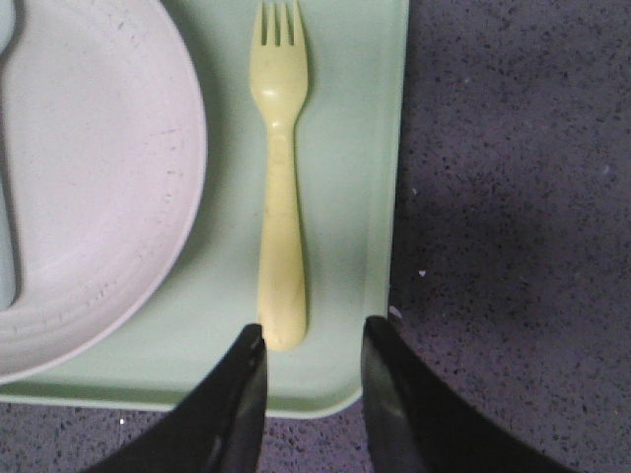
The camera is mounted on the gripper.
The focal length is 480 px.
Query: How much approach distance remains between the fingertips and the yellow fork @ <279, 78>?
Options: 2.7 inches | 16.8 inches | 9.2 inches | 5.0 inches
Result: 5.0 inches
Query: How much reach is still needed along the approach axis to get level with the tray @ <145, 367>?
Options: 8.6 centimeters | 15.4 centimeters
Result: 8.6 centimeters
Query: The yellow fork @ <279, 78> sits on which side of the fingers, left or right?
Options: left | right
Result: left
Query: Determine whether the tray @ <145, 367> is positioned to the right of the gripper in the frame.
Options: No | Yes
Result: No
